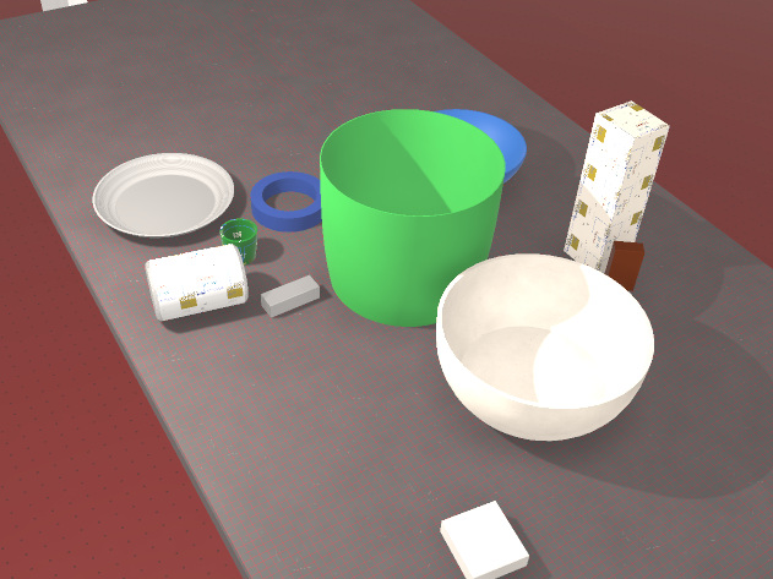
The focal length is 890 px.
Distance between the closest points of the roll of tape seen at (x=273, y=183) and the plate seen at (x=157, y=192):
0.9 inches
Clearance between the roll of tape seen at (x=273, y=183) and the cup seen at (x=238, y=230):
1.8 inches
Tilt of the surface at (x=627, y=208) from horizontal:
90°
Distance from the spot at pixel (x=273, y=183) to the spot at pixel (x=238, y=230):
4.8 inches
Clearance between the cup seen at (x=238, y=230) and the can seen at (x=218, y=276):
0.6 inches
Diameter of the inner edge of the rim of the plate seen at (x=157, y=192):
7.3 inches
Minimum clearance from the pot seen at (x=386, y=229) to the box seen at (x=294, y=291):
0.7 inches
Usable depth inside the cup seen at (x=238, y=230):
1.4 inches
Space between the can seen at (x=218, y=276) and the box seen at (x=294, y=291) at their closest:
0.6 inches
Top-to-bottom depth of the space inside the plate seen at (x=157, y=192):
0.8 inches
